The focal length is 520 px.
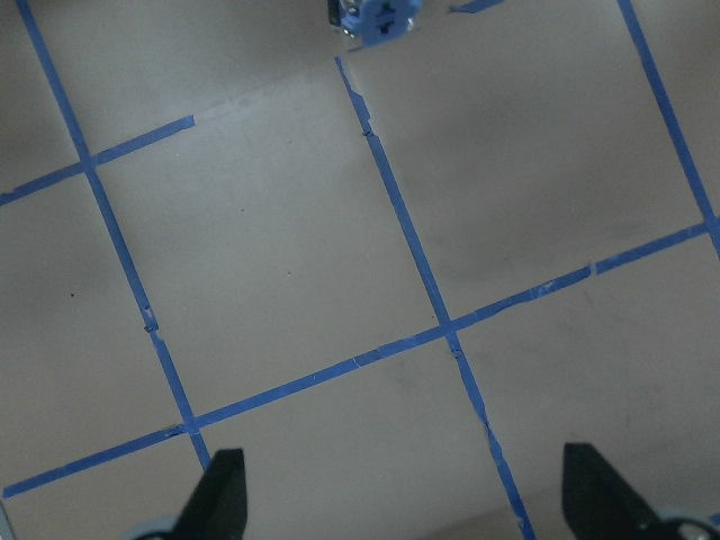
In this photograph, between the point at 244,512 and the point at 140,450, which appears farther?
the point at 140,450

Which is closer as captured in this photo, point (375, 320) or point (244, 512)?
point (244, 512)

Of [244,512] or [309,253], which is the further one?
[309,253]

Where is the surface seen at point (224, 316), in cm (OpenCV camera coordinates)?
(-12.0, 4.1, 45.7)

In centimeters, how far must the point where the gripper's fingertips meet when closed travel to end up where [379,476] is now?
31.9

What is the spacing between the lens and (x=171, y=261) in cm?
45.7

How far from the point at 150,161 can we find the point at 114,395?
20.9 cm

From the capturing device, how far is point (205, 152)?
45.4 centimetres

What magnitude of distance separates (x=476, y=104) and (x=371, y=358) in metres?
0.23

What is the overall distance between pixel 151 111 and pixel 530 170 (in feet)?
1.08

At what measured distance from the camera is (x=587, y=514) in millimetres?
129

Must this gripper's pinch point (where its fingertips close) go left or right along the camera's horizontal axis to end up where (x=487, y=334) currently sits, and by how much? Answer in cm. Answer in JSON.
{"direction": "right", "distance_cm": 9.6}

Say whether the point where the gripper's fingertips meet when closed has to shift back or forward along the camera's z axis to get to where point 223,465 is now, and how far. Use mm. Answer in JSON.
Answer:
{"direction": "back", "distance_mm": 26}

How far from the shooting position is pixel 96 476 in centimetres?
46.4

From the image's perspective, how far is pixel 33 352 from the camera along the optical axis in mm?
464

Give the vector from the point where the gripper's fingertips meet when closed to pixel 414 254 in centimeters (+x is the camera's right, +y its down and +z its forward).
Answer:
(3.3, -7.1, 28.9)

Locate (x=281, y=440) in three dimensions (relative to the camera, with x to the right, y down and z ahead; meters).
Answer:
(-0.070, 0.149, 0.457)

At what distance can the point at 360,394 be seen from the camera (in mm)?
454

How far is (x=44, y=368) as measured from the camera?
464mm

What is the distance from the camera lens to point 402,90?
1.465ft

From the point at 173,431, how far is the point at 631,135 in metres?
0.47

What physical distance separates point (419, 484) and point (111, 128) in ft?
1.34

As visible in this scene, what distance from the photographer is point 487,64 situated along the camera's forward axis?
1.454 feet

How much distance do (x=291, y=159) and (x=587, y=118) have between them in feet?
0.83

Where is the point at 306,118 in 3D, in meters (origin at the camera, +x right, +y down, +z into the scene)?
(-0.048, -0.130, 0.450)
